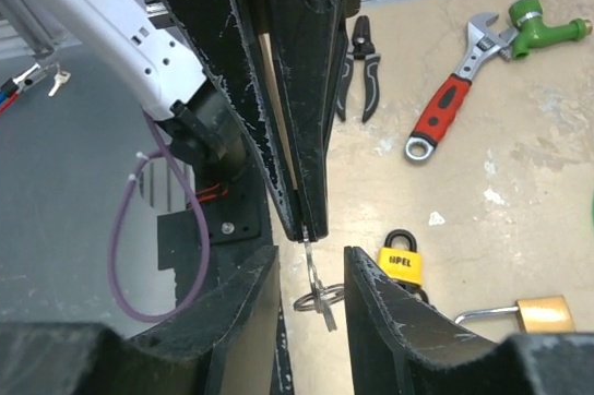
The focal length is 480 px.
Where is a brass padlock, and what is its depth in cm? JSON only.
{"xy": [543, 313], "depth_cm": 45.1}
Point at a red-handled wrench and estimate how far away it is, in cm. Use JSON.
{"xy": [488, 43], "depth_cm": 61.2}
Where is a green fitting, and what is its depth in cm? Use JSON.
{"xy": [536, 37], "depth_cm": 59.7}
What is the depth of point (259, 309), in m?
0.094
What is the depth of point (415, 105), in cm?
59.2
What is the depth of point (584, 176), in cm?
52.5
